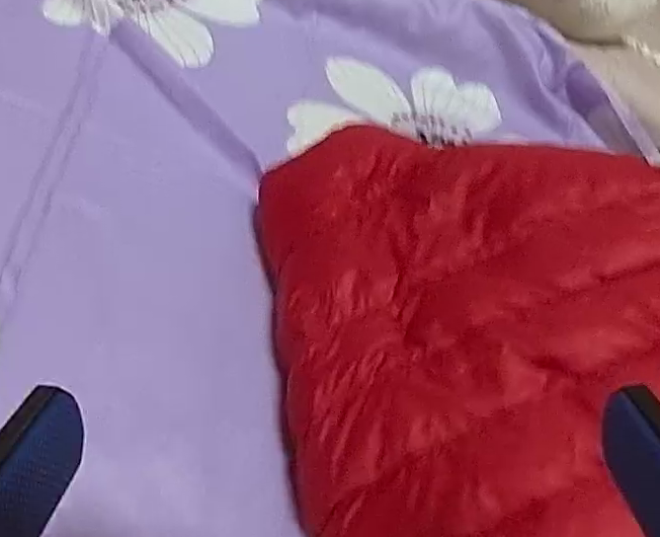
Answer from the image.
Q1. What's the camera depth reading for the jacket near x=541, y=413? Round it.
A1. around 19 centimeters

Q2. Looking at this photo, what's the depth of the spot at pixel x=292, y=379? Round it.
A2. around 25 centimeters

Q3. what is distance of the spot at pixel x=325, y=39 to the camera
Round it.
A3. around 49 centimeters

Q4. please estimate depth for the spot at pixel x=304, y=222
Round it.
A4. around 29 centimeters

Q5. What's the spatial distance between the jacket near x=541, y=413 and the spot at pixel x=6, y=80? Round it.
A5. around 33 centimeters

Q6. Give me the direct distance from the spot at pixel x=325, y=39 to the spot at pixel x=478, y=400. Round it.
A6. around 37 centimeters

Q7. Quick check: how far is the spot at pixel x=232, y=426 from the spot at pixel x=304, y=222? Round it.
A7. around 10 centimeters

